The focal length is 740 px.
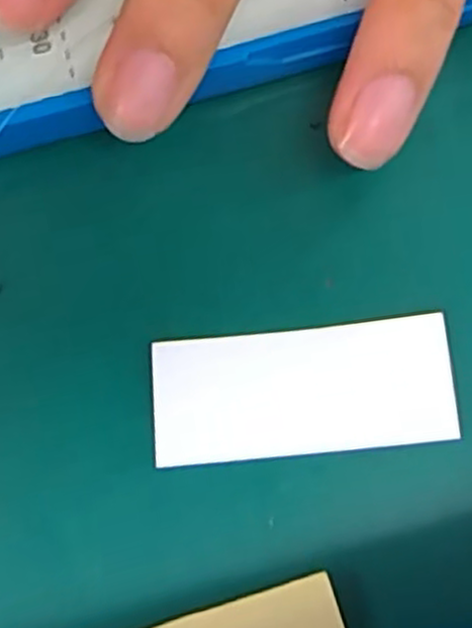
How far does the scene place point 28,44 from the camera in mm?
129

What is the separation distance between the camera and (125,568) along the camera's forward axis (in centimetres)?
11.2

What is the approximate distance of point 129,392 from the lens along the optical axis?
0.119 m

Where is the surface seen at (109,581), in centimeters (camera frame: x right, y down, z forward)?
(-1.8, 3.9, 11.2)

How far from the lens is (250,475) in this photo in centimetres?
11.5

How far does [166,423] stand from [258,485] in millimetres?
17

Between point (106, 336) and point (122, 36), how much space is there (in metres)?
0.047

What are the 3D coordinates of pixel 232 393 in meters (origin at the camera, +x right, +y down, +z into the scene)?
(0.000, 0.012, 0.117)

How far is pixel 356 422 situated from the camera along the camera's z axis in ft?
0.379

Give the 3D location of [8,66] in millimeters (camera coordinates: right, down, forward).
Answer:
(-39, -43, 128)

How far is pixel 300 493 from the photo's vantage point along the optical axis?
0.373 feet

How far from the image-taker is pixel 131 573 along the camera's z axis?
11.2 centimetres

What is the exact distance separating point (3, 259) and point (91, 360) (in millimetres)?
22

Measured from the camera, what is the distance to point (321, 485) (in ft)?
0.375

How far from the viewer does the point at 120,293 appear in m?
0.122

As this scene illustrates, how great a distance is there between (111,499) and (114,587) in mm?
12

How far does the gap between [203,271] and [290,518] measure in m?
0.041
